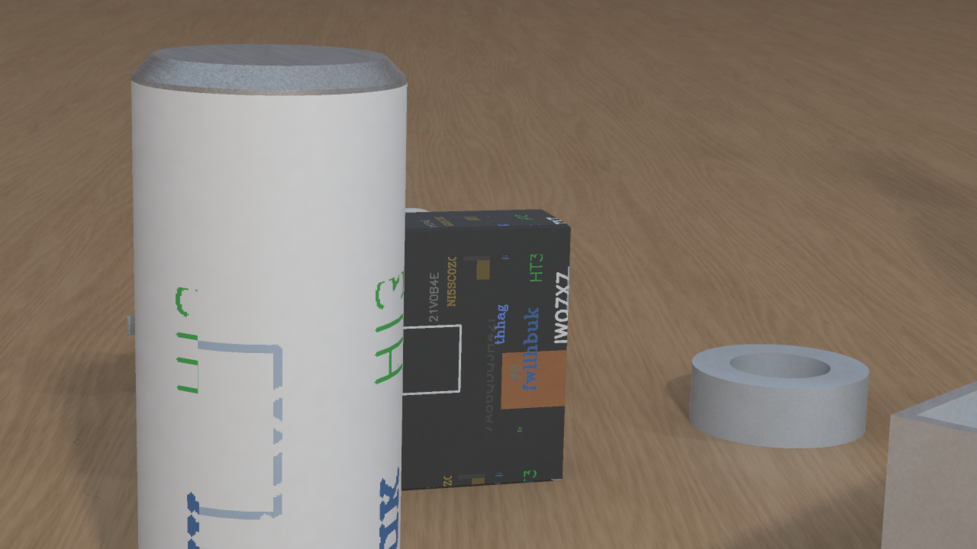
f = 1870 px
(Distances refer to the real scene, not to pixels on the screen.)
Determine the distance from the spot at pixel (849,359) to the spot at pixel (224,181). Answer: about 316 millimetres
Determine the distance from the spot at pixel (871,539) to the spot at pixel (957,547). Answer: about 157 millimetres
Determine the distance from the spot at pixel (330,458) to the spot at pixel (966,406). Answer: about 123 millimetres
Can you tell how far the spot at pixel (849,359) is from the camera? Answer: about 606 millimetres
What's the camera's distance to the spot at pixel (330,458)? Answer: about 355 millimetres
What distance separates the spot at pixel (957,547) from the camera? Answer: about 339 millimetres
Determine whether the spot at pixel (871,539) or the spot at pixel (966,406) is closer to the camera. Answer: the spot at pixel (966,406)
